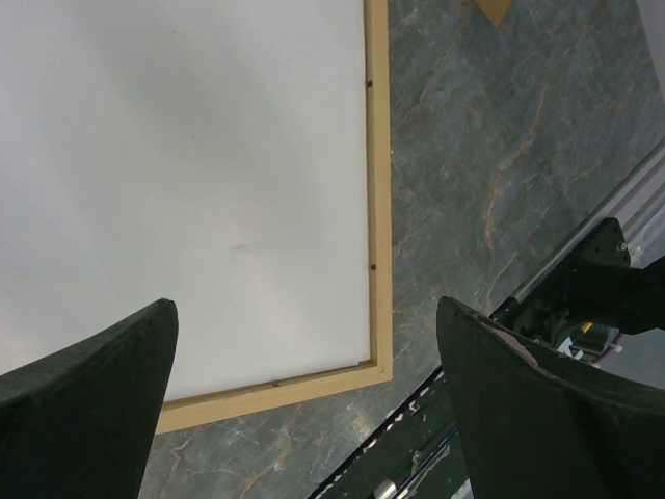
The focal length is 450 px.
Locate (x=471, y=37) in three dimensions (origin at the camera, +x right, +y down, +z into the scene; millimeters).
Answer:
(125, -192, 412)

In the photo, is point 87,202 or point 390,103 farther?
point 390,103

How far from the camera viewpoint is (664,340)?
23.80 inches

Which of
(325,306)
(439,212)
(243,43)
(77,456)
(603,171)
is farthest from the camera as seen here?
(603,171)

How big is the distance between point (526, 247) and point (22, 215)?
1.433ft

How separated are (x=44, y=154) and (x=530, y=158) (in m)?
0.424

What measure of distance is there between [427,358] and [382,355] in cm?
6.2

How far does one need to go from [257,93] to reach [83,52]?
0.365ft

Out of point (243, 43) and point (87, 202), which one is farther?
point (243, 43)

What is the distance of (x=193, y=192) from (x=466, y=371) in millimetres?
233

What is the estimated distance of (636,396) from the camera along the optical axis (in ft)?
0.235

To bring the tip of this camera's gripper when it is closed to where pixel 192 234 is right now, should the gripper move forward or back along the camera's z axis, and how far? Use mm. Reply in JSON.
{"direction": "forward", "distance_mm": 154}

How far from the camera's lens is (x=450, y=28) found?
40.0cm

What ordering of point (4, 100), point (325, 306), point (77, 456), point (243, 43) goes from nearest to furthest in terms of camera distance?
point (77, 456)
point (4, 100)
point (243, 43)
point (325, 306)

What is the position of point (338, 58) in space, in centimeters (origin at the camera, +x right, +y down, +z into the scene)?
(0.4, -14.7, 34.7)

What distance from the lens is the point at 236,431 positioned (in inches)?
12.95

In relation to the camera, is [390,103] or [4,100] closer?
[4,100]

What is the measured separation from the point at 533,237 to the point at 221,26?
358 mm

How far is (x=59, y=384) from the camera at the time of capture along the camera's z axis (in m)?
0.077

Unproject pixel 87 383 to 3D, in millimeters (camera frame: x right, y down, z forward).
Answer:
(-48, 26, 85)

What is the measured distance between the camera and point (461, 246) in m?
0.425

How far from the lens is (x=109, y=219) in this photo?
277 mm

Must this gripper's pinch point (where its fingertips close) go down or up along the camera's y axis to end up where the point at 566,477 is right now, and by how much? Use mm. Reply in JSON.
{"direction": "down", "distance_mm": 18}

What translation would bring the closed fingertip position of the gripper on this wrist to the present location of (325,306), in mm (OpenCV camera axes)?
(3, 26, 208)

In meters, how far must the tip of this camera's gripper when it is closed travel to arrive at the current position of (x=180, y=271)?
0.179

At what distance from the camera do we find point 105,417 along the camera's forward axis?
93 mm

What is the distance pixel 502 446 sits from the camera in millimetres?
99
